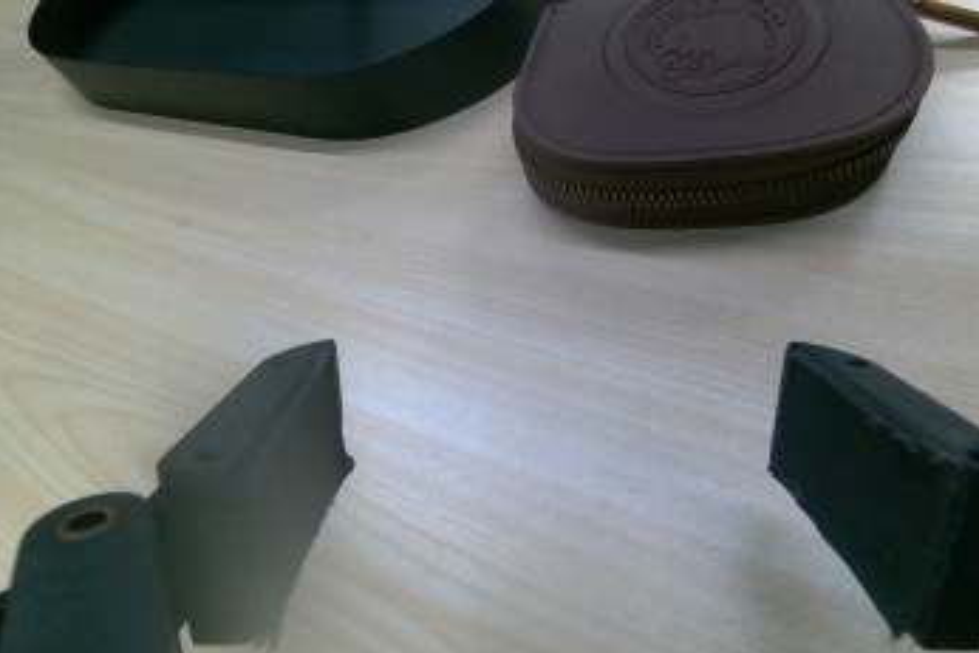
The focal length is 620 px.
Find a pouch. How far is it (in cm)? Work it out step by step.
Position in the image: (731, 97)
Edge pixels: (513, 114), (915, 114)
Span in the image = 915 − 513 = 402 px
Real span ≈ 10.1 cm
Distance from the camera = focal length × real span ÷ span in the image = 620 × 10.1 ÷ 402 = 15.6 cm
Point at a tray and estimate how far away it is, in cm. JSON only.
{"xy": [287, 91], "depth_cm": 22.3}
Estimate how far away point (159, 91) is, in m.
0.263
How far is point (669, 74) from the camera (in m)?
0.169
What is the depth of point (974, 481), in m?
0.061
